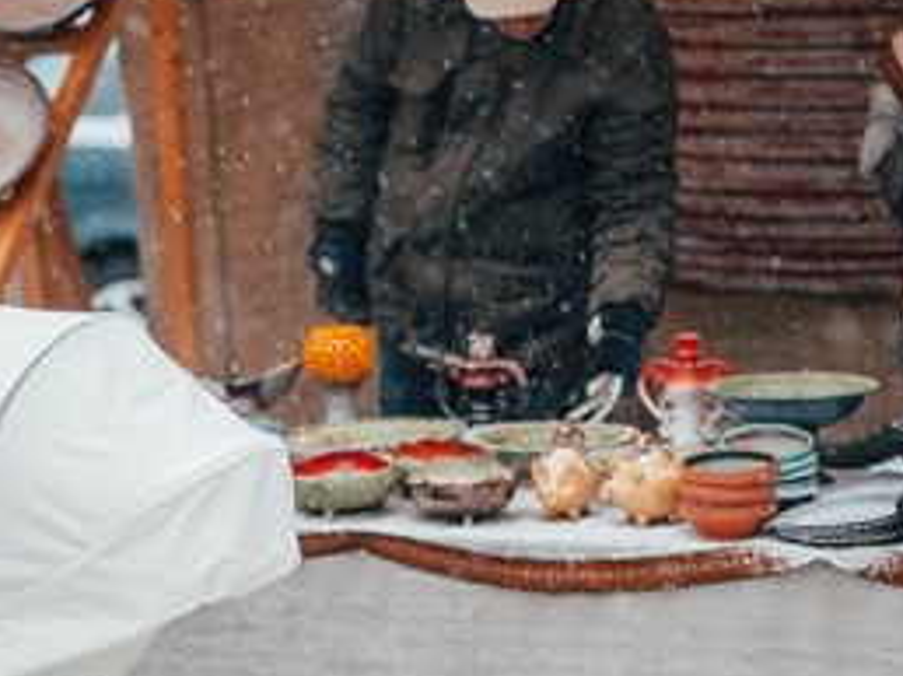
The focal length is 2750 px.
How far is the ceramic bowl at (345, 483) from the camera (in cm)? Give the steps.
Opposite edges: (292, 488), (398, 475)
True span ~ 20.1 cm
Span in the image = sqrt((398 - 292)**2 + (488 - 475)**2) = 107 px
Depth = focal length * true span / span in the image = 2750 * 20.1 / 107 = 516.6 cm
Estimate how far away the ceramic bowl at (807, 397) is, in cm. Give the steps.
Opposite edges: (716, 389), (872, 395)
True span ~ 29.9 cm
Span in the image = sqrt((872 - 716)**2 + (395 - 389)**2) = 156 px
Depth = focal length * true span / span in the image = 2750 * 29.9 / 156 = 527.1 cm
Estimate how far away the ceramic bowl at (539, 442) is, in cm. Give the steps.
Opposite edges: (466, 436), (648, 436)
True span ~ 35.8 cm
Span in the image = 648 - 466 = 182 px
Depth = focal length * true span / span in the image = 2750 * 35.8 / 182 = 540.9 cm
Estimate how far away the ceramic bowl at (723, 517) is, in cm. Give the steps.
Opposite edges: (680, 514), (777, 512)
True span ~ 17.0 cm
Span in the image = sqrt((777 - 680)**2 + (514 - 512)**2) = 97 px
Depth = focal length * true span / span in the image = 2750 * 17.0 / 97 = 482.0 cm
